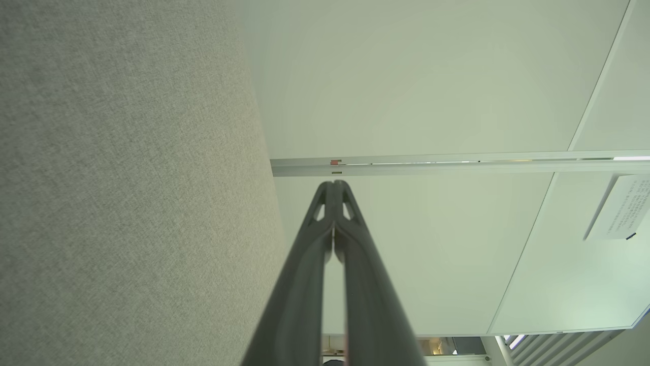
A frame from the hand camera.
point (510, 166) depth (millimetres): 782
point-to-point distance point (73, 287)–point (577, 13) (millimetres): 984
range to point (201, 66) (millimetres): 257
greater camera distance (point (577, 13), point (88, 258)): point (577, 13)
